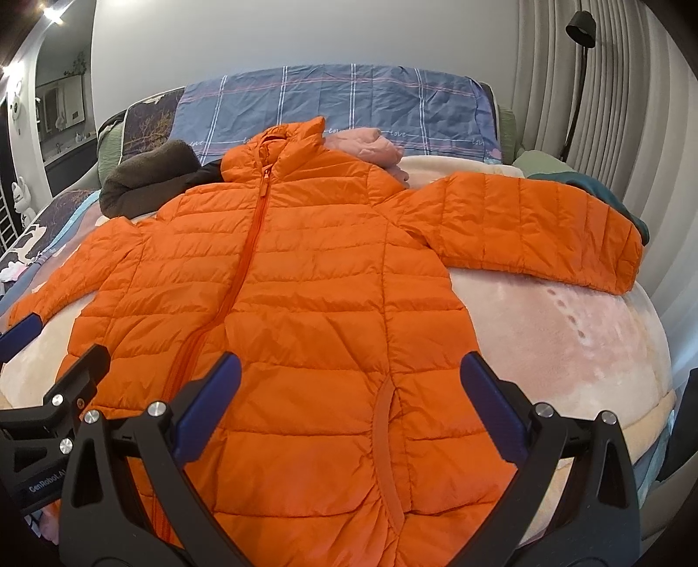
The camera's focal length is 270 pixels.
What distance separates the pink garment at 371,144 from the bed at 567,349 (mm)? 440 millimetres
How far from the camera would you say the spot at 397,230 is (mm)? 317 millimetres
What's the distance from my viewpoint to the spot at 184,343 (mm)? 161 millimetres
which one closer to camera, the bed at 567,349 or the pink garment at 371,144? the bed
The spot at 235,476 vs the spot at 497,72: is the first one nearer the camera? yes
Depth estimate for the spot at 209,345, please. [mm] 171 millimetres
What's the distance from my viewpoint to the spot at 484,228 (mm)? 297 millimetres
